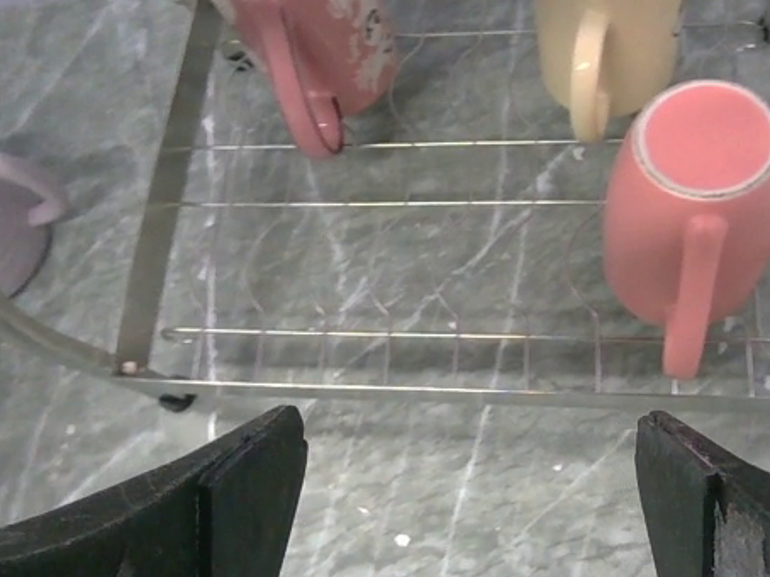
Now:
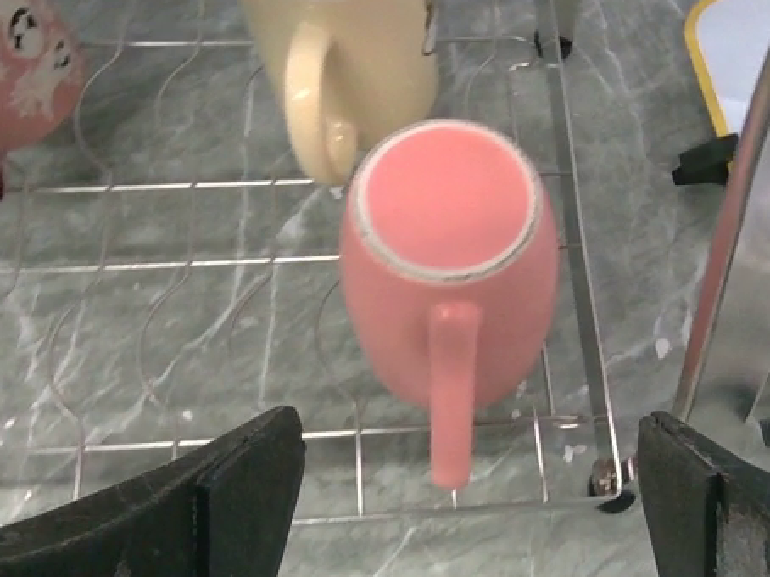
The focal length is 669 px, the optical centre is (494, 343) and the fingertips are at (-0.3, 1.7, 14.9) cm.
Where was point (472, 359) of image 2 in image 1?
[715, 265]
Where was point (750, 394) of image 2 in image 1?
out of view
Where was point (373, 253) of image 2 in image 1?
[648, 175]
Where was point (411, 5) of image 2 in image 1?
out of view
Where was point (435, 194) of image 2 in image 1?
[697, 134]
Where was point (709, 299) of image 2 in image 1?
out of view
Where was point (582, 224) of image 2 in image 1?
out of view
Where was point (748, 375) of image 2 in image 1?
out of view
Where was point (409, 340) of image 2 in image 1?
[659, 253]
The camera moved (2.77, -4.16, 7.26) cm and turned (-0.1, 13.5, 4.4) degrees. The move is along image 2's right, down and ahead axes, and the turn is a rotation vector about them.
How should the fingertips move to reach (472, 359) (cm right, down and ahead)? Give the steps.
Same point in image 1: (715, 265)
Lens distortion: small
With the camera's turn undone = (715, 265) rotated by (0.1, -13.5, -4.4) degrees = (544, 257)
Disparity in y = 257 - 359 = -102 px
Pixels from centre = 257 - 343 = -86 px
Depth = (focal length * move down - pixels from centre * move ahead) / disparity = (669 * (-4.16) - (-86) * 7.26) / (-102) = (-2783.04 - (-624.36)) / (-102) = -2158.68 / (-102) = 21.2 cm
Right of the camera = (x - centre x) * depth / focal length = (472 - 494) * 21.2 / 669 = -0.7 cm
Down from the camera = (y - centre y) * depth / focal length = (359 - 343) * 21.2 / 669 = 0.5 cm
Offset = (right, down, depth) - fingertips = (-0.7, 0.5, 21.2) - (-0.3, 1.7, 14.9) = (-0.4, -1.2, 6.3) cm
If I closed now, would that point be between the fingertips? no
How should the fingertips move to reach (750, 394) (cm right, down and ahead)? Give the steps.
Same point in image 1: out of view, so can't triangulate
Estimated depth ≈ 17.4 cm
Right of the camera = (x - centre x) * depth / focal length = (750 - 494) * 17.4 / 669 = 6.7 cm
Down from the camera = (y - centre y) * depth / focal length = (394 - 343) * 17.4 / 669 = 1.3 cm
Offset = (right, down, depth) - fingertips = (6.7, 1.3, 17.4) - (-0.3, 1.7, 14.9) = (7.0, -0.4, 2.5) cm
If I closed now, would that point be between the fingertips? no
